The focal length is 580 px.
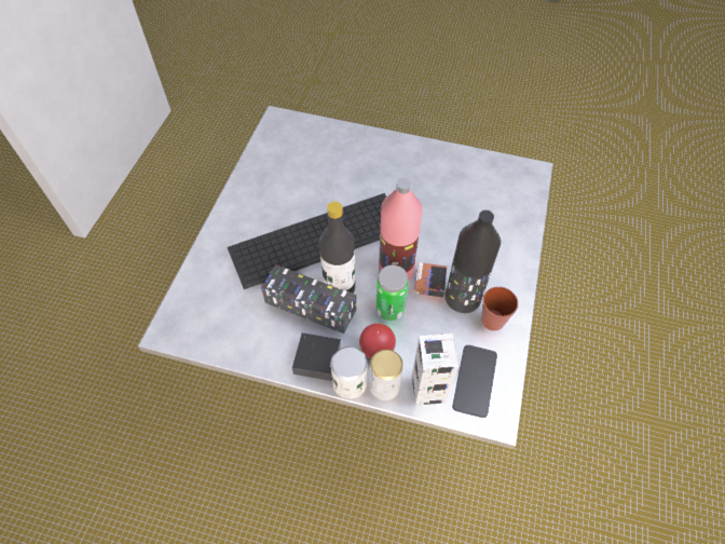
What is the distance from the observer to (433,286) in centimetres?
136.9

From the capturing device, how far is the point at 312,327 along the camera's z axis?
1338 millimetres

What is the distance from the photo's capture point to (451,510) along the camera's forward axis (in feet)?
5.548

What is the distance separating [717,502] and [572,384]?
0.522m

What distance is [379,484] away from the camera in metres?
1.732

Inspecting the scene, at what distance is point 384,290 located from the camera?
124.8 centimetres

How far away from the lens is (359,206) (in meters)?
1.512

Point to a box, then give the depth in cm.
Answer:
(434,368), 107.5 cm

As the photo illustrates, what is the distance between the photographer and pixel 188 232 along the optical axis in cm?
224.3

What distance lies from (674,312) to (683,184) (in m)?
0.652

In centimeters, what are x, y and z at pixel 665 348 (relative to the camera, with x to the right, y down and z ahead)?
(104.7, 26.3, 197.5)

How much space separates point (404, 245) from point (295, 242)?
314 mm

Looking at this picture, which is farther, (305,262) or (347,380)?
(305,262)

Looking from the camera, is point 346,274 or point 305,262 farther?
point 305,262

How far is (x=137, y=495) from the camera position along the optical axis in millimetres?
1716

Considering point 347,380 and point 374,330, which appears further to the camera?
point 374,330

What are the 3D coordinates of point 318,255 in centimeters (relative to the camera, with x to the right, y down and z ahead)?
(-10.8, -4.1, 143.1)

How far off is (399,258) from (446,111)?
1.510 meters

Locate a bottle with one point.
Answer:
(473, 263)

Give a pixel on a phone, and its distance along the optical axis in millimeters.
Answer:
(475, 381), 1256 millimeters
